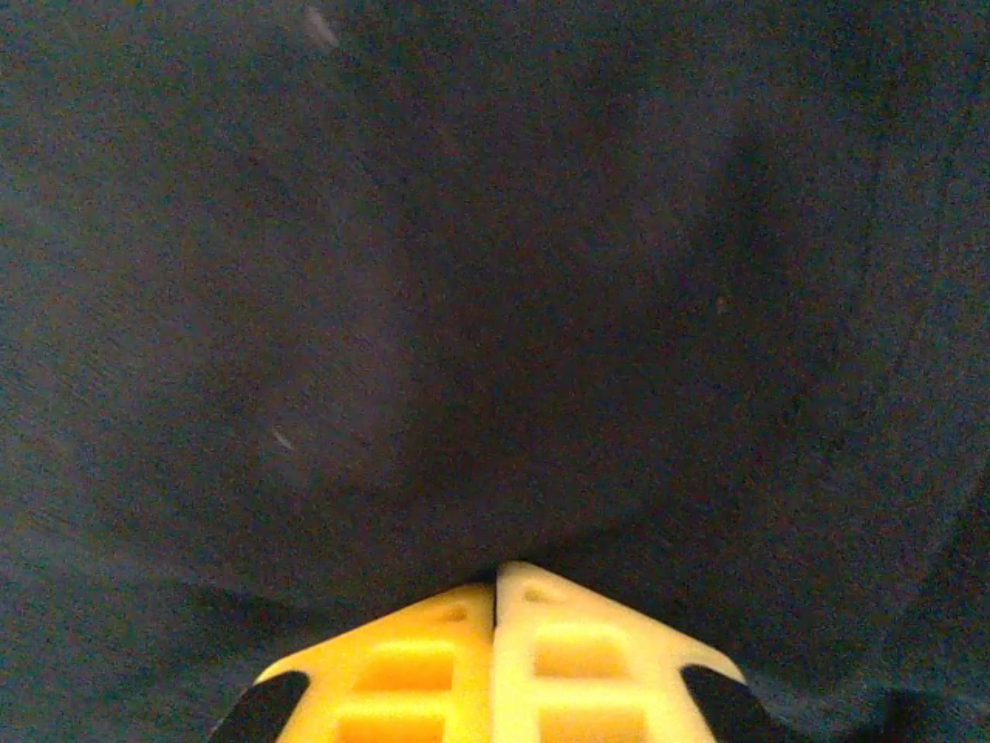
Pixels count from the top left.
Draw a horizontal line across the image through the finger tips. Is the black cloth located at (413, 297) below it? No.
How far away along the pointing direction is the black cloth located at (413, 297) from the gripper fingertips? Around 1.0 centimetres.
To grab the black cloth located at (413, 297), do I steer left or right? Left.
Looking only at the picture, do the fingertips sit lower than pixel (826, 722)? No.
